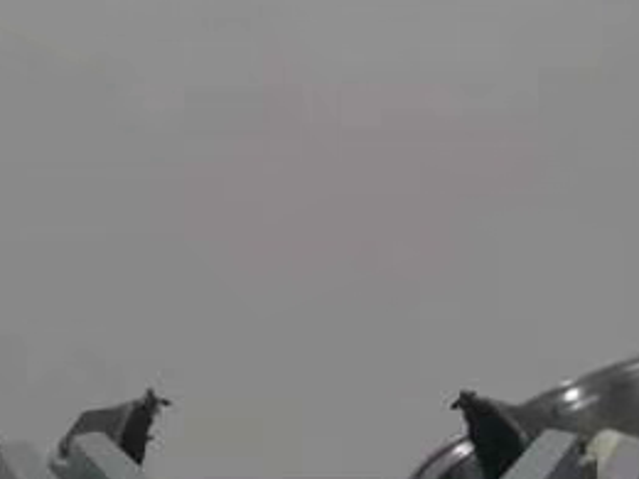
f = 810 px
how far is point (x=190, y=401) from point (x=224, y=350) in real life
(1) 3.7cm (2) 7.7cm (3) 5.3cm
(3)
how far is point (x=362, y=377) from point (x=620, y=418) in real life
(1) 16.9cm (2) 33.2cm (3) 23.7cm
(3)
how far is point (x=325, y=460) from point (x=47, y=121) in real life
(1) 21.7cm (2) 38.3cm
(2)
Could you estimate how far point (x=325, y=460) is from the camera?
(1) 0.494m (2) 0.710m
(2)
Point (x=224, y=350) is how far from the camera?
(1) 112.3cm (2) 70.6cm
(2)
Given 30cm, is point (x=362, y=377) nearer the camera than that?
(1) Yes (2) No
(2)
